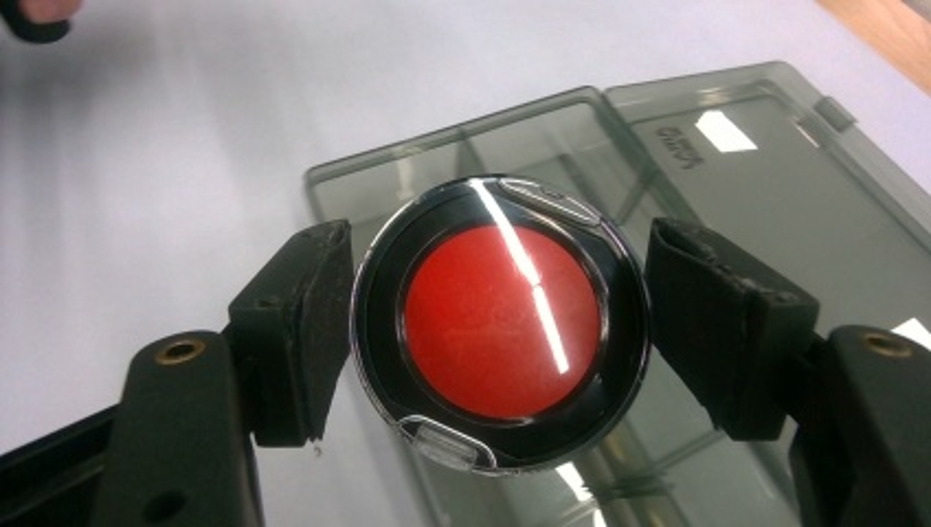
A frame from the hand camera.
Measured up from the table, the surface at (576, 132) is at 0.0 cm.
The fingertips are 8.4 cm off the table.
